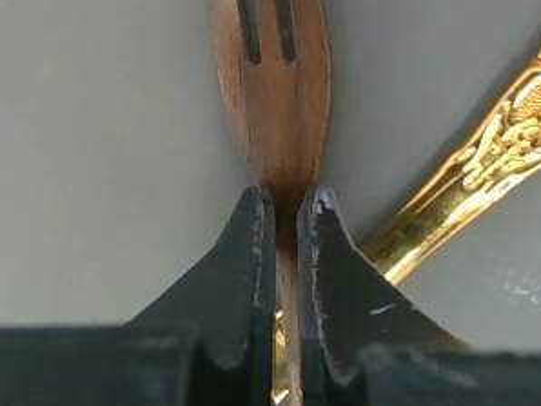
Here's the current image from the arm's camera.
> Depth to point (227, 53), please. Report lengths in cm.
roughly 13.4 cm
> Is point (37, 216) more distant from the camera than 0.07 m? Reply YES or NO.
YES
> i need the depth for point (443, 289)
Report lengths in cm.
roughly 15.4 cm
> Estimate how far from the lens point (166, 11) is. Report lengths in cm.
roughly 14.3 cm
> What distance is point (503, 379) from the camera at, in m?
roughly 0.034 m
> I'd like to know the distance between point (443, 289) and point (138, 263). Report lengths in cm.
roughly 6.8 cm
